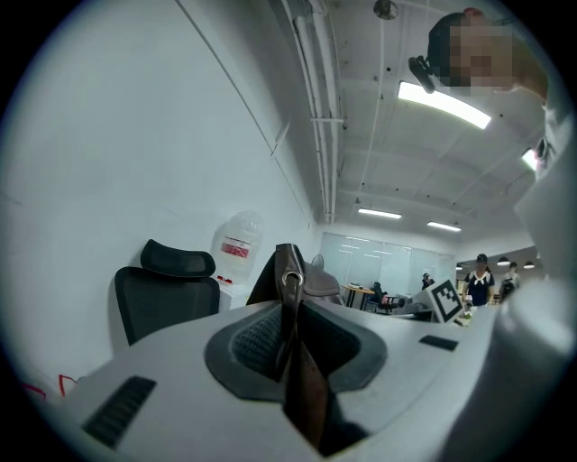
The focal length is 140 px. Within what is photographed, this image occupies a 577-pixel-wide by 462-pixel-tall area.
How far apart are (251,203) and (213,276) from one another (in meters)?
0.693

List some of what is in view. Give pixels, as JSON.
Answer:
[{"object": "dark brown strap", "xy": [304, 391]}, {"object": "bag", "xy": [320, 286]}, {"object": "metal ring", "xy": [290, 278]}]

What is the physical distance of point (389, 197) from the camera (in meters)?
3.476

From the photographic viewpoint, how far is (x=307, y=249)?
3819mm

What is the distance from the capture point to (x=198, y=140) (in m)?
0.589

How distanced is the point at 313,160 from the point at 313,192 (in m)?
0.853

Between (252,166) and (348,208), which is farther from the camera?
(348,208)

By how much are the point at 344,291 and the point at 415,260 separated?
9.025ft

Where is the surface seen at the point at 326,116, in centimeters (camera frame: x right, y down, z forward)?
(45.7, -141.1, 134.0)

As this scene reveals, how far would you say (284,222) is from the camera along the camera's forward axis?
199.8cm

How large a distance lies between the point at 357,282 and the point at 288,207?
3.514 meters

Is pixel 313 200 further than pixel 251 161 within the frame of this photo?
Yes

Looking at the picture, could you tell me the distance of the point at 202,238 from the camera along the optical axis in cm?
76.0

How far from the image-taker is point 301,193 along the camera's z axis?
258.9 cm

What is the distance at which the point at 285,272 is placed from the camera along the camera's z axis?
0.353ft

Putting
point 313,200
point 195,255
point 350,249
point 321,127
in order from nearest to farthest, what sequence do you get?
1. point 195,255
2. point 321,127
3. point 313,200
4. point 350,249

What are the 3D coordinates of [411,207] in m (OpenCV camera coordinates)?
(3.980, -0.777, 3.519)

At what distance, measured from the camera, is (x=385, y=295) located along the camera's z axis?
3.298m
